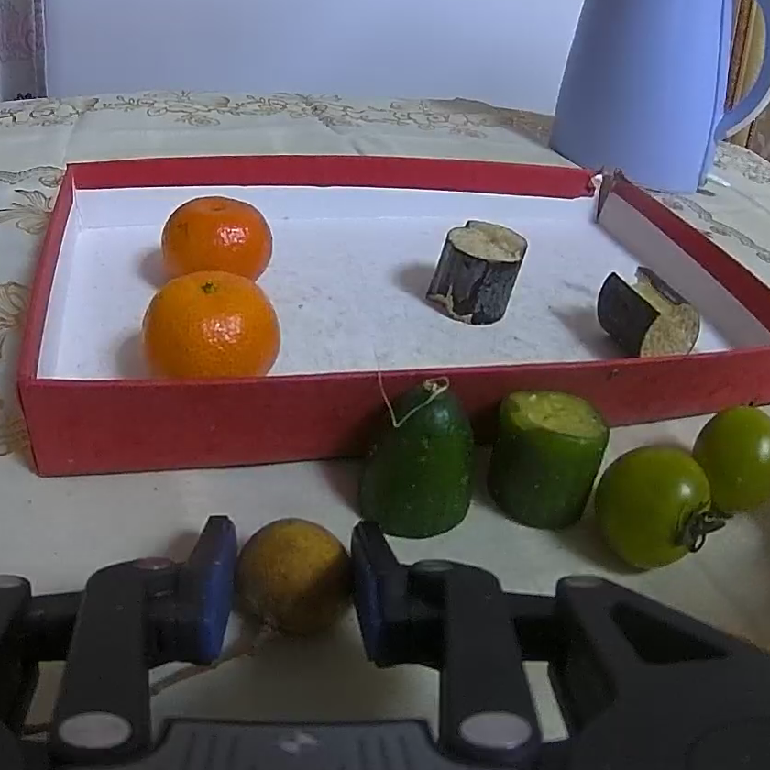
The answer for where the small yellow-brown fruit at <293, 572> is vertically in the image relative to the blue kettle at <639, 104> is down.
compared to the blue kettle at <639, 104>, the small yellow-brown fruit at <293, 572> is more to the left in this shot.
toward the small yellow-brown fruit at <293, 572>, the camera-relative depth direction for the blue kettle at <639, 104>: closer
